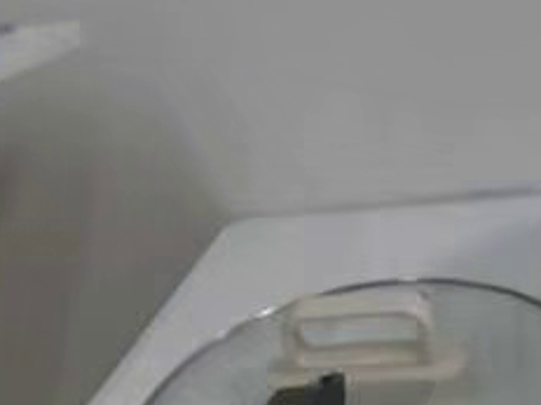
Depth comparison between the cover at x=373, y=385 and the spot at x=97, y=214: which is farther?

The spot at x=97, y=214, by depth.

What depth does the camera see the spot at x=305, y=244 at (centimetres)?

The spot at x=305, y=244 sits about 69 centimetres away.

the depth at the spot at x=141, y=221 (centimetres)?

Estimated at 82 centimetres.

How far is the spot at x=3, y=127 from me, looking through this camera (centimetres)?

I'd estimate 81 centimetres.

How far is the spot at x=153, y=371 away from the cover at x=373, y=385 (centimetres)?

Somewhere around 16 centimetres.

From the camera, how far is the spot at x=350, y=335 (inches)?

About 18 inches from the camera.

